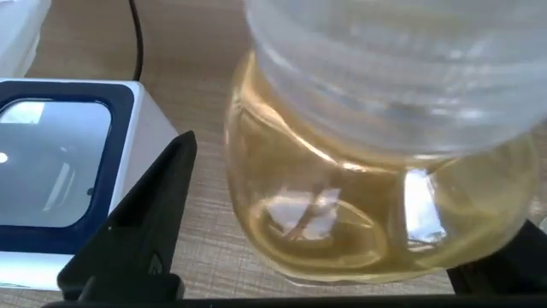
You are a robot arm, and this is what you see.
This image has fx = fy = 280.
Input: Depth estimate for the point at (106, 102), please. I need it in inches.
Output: The camera is 6 in from the point at (106, 102).
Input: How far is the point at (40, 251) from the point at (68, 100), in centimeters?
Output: roughly 8 cm
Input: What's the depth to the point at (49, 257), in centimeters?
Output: The depth is 12 cm.
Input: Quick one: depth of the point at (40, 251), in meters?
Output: 0.12 m, roughly.
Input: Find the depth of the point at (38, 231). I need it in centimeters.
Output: Estimated at 13 cm.
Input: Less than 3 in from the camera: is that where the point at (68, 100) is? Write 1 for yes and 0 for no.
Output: 0
